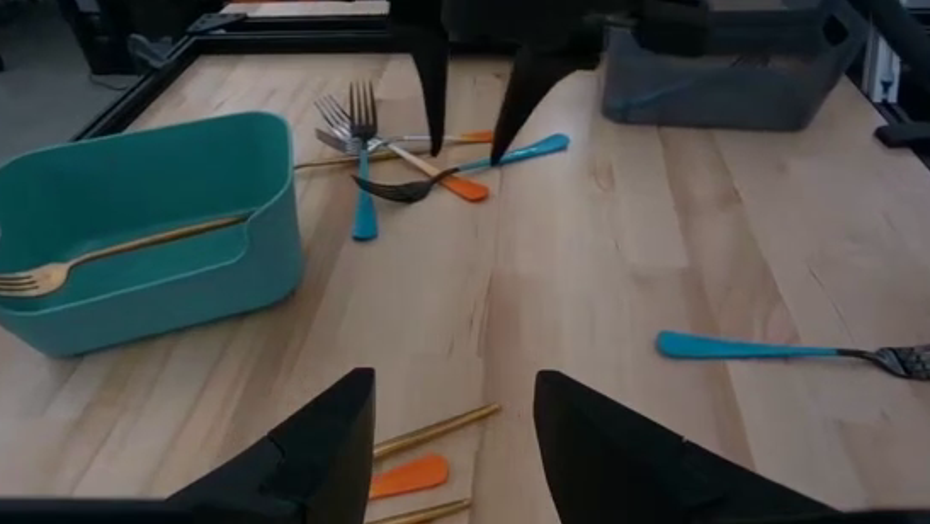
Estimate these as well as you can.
Q: After a left-right flip of the image, is the gold utensil at column 419, row 436 to the left or right of the gold fork at column 29, row 283?
Options: left | right
A: left
Q: Which side of the gold fork at column 29, row 283, left or right from the camera's view, is nearer to the gold utensil at column 419, row 436 for a hand to reach in?
Options: left | right
A: right
